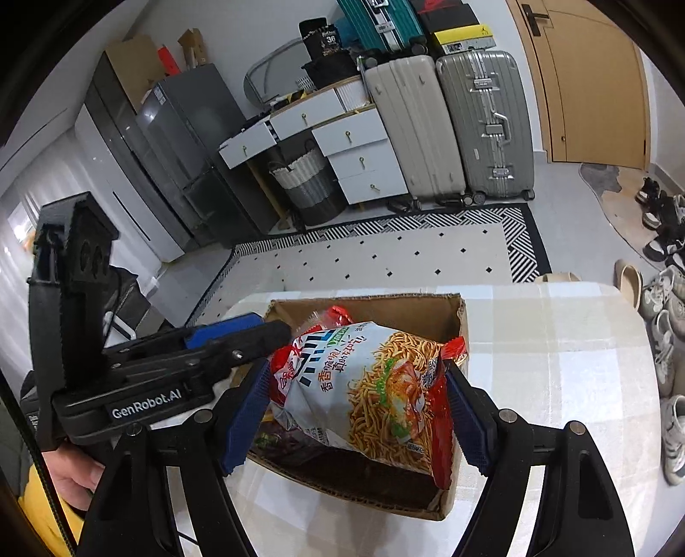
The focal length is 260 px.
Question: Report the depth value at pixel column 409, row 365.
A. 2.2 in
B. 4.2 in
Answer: B

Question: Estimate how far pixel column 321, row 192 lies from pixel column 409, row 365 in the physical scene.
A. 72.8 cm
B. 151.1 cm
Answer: B

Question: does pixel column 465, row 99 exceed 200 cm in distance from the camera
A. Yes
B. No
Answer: B

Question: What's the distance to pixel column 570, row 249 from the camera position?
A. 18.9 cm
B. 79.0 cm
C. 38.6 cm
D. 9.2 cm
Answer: B

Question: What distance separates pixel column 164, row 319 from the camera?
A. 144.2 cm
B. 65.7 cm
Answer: A

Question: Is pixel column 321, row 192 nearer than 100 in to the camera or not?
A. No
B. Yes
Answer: B

